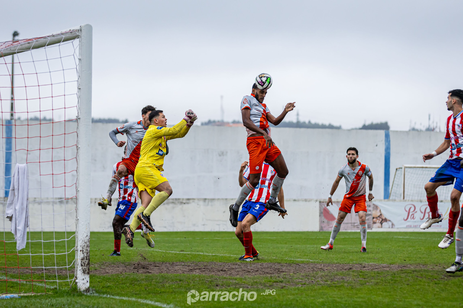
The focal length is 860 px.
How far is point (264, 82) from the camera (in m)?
15.195
